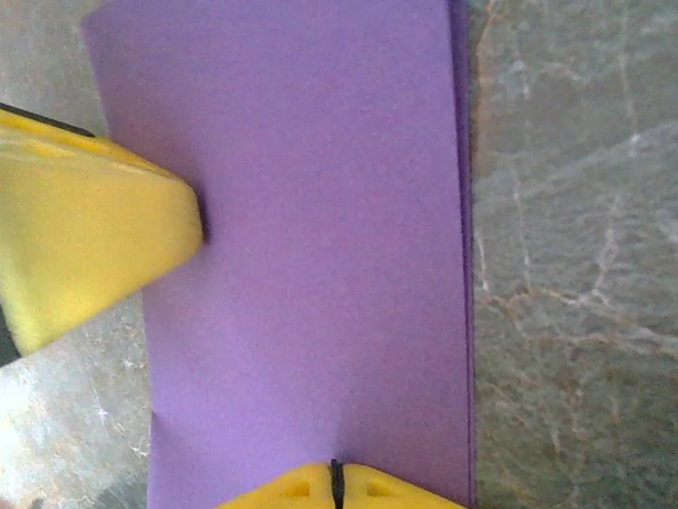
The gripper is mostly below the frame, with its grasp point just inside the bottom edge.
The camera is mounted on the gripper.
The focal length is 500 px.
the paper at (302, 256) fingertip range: 4.4 cm
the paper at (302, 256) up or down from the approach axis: up
